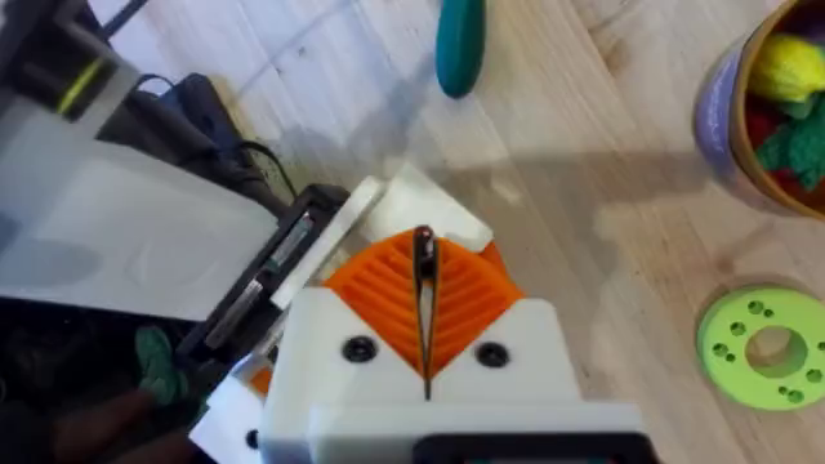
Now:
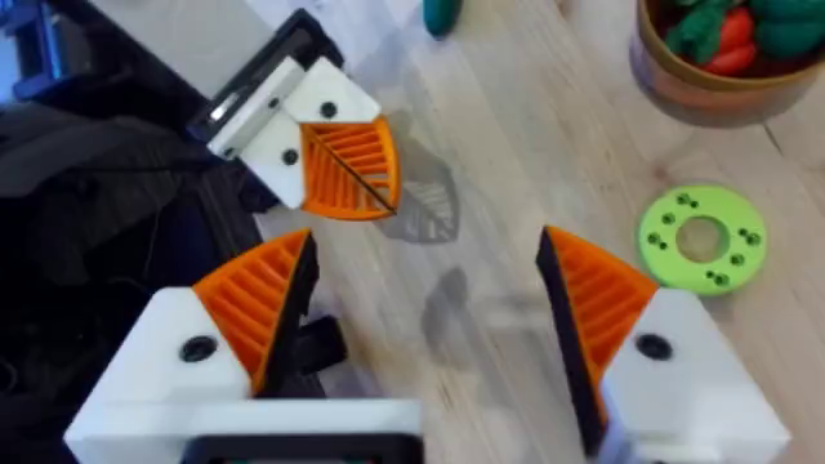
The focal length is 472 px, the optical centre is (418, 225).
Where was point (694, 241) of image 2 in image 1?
[763, 348]
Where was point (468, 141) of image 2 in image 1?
[499, 224]
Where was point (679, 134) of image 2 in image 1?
[750, 221]
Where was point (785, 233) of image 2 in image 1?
out of view
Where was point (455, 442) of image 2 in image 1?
out of view
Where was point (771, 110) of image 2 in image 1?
out of view
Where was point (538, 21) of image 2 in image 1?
[580, 75]
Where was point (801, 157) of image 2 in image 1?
out of view
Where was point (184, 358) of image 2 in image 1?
on the gripper
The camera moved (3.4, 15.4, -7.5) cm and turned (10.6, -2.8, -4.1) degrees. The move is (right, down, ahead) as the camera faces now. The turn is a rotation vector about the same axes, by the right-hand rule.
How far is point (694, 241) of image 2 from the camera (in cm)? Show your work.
Same point in image 1: (763, 348)
Lens distortion: small
Without the rotation = (763, 348) rotated by (-10.6, 2.8, 4.1) degrees = (814, 483)
Parallax in y = 483 - 241 = 242 px
Pixels from centre = 483 - 225 = 258 px
Depth = (focal length * move down - pixels from centre * move ahead) / parallax = (472 * 15.4 - 258 * (-7.5)) / 242 = (7268.8 - (-1935)) / 242 = 9203.8 / 242 = 38.0 cm
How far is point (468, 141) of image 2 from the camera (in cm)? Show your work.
Same point in image 1: (499, 224)
Lens distortion: small
Without the rotation = (499, 224) rotated by (-10.6, 2.8, 4.1) degrees = (521, 320)
Parallax in y = 320 - 141 = 179 px
Pixels from centre = 320 - 225 = 95 px
Depth = (focal length * move down - pixels from centre * move ahead) / parallax = (472 * 15.4 - 95 * (-7.5)) / 179 = (7268.8 - (-712.5)) / 179 = 7981.3 / 179 = 44.6 cm
